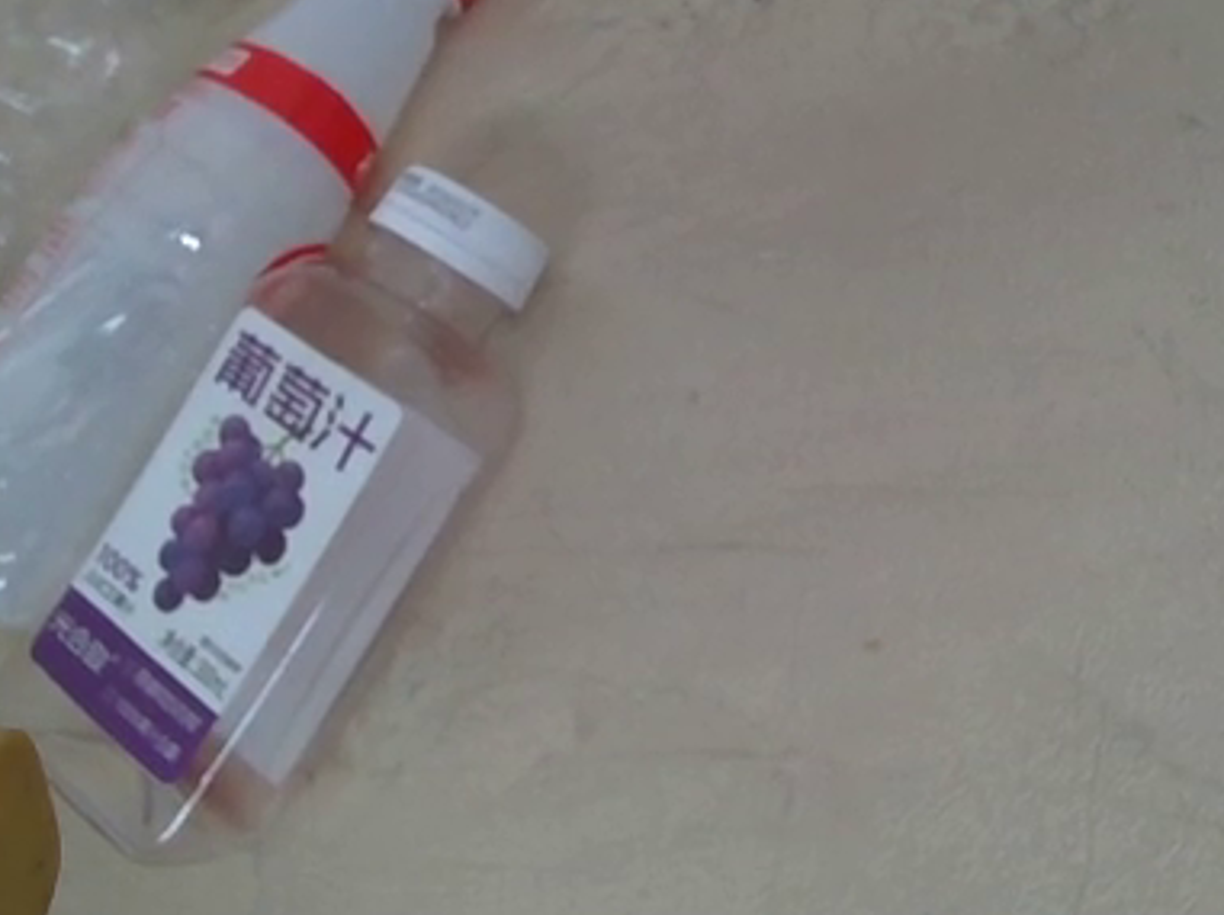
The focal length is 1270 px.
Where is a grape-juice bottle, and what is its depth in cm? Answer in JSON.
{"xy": [345, 412], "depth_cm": 27.2}
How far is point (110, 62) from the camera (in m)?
0.342
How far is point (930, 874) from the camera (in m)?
0.252
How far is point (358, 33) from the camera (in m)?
0.314
